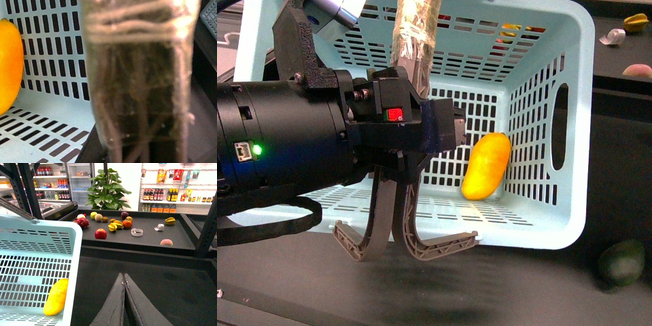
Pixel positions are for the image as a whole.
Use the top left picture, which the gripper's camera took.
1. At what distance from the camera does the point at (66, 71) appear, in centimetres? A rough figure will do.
29 cm
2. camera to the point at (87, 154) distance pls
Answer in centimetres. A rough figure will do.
7 cm
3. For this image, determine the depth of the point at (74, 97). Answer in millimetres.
291 mm
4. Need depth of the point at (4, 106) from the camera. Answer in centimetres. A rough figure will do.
30 cm
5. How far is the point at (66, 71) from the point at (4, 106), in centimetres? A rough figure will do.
8 cm
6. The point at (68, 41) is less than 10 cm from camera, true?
No
